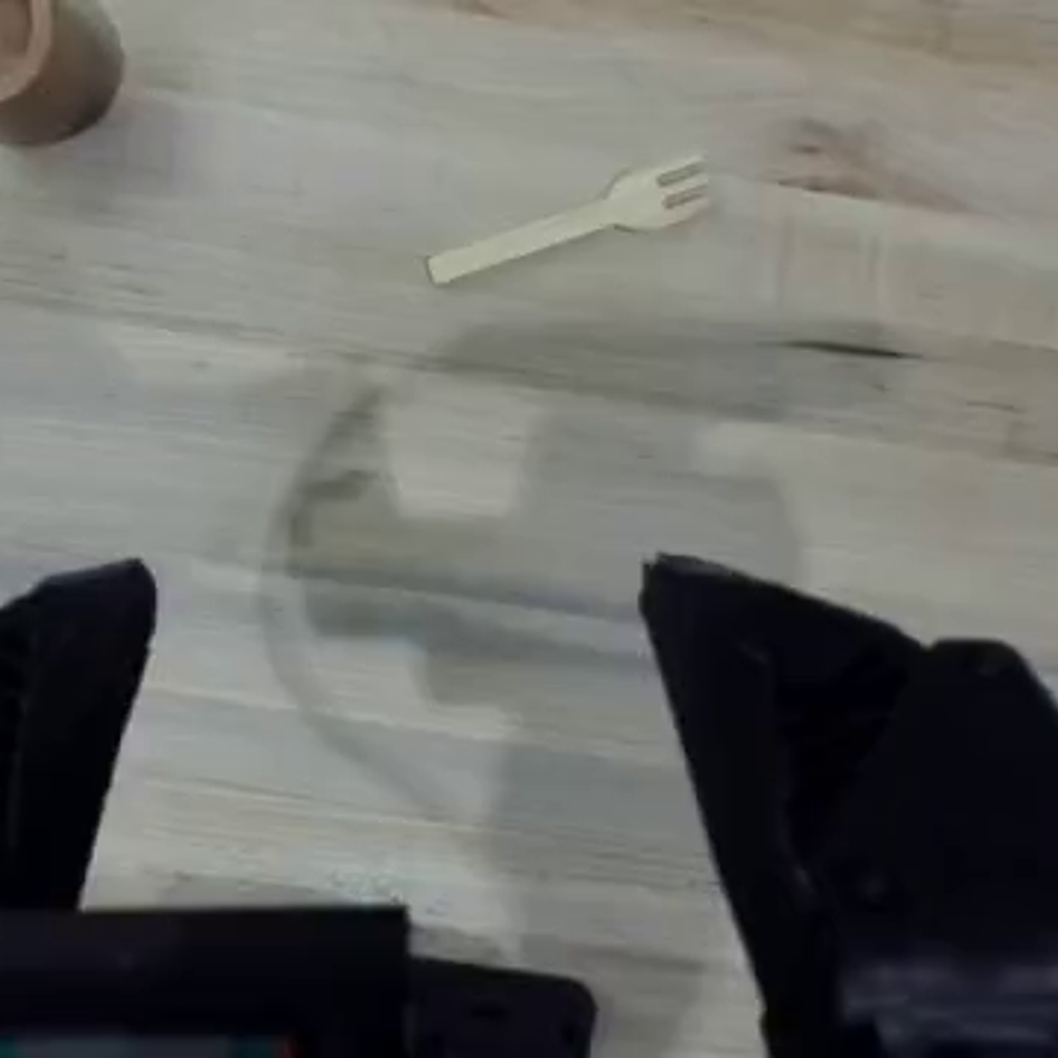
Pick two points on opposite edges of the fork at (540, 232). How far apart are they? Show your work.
True span ≈ 11.4 cm
Edges: (426, 267), (710, 180)
Apparent span = √((710 − 426)² + (267 − 180)²) = 297 px
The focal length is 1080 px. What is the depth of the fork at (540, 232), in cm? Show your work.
Distance from the camera = focal length × true span ÷ apparent span = 1080 × 11.4 ÷ 297 = 41.5 cm
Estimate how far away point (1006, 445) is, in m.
0.424
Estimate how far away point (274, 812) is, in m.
0.446
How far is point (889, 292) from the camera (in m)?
0.419
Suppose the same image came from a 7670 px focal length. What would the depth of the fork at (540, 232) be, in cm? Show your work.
Distance from the camera = focal length × true span ÷ apparent span = 7670 × 11.4 ÷ 297 = 294.4 cm
